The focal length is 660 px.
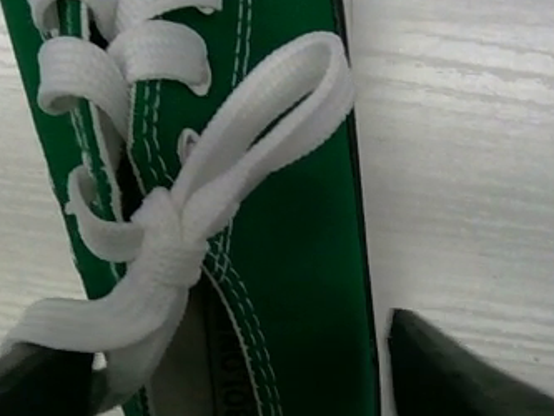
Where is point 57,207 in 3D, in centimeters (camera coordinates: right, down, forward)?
(-6.4, 0.0, 19.1)

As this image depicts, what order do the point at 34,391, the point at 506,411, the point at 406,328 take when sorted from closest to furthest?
the point at 506,411 → the point at 34,391 → the point at 406,328

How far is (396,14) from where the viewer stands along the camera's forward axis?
0.183m

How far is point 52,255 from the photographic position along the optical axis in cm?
19.3

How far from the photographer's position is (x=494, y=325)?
0.190 metres

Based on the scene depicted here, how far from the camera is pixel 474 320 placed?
19.0 centimetres

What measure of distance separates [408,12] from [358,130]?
0.034 meters

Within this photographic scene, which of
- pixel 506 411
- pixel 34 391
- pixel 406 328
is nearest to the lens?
pixel 506 411

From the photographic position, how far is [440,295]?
19.0 cm

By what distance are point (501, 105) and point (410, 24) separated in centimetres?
3.4

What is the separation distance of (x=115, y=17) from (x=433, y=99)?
90 millimetres

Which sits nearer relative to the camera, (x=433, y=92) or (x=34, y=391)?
(x=34, y=391)

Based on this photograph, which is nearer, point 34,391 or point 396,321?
point 34,391

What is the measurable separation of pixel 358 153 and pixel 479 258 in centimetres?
4.6

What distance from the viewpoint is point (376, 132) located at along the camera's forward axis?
0.187 meters

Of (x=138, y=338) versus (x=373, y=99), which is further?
(x=373, y=99)

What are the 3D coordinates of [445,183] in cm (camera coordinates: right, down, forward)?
(4.7, -0.7, 18.7)

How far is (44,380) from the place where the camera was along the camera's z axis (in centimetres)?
11.4

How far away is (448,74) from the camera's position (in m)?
0.184

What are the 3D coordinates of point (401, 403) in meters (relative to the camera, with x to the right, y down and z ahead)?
(0.027, 0.043, 0.141)

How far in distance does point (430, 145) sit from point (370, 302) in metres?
0.047

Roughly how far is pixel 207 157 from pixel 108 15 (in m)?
0.043

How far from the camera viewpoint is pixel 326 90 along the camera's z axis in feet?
0.399
